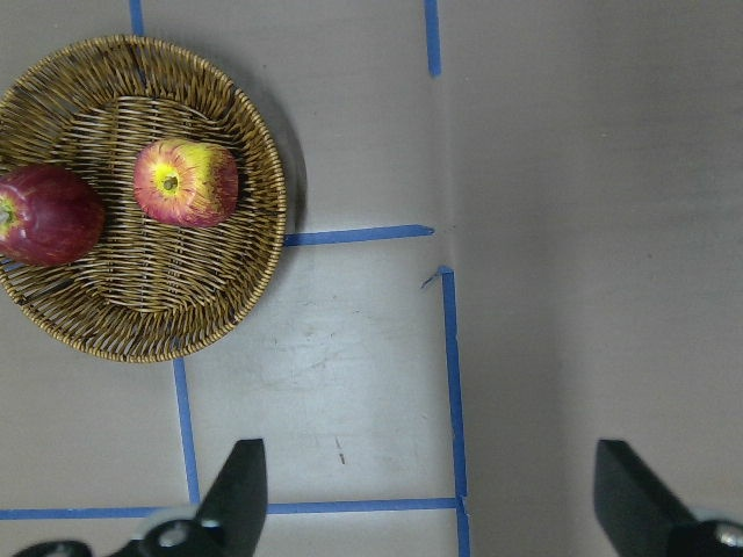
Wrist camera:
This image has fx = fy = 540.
Edge to edge, how wide is the apple at x=184, y=179? A rough figure will do. -> 72 millimetres.
How far back from the lens is the basket at x=158, y=290? A rough figure will do. -> 457 millimetres.
Checking: how far is the apple at x=184, y=179 from my camera right now? A rough figure will do. -> 375 millimetres.
